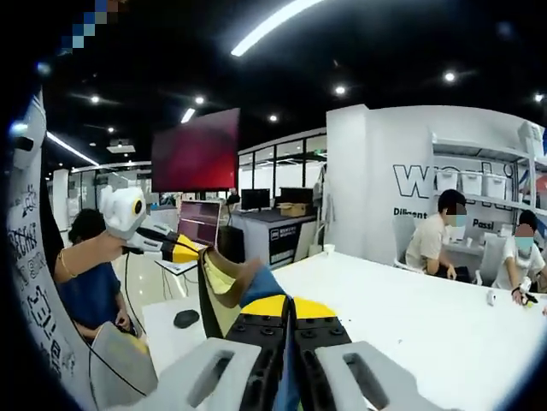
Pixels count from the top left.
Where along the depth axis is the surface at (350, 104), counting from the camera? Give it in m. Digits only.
2.44
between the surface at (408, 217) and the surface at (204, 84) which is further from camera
surface at (204, 84)
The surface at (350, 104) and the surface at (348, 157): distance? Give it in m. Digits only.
0.96
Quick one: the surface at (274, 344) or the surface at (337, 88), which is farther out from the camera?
surface at (337, 88)
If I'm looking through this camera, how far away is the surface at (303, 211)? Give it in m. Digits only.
2.83
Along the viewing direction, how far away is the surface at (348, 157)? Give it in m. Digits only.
2.56
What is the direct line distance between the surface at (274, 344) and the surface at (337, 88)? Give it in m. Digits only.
3.05
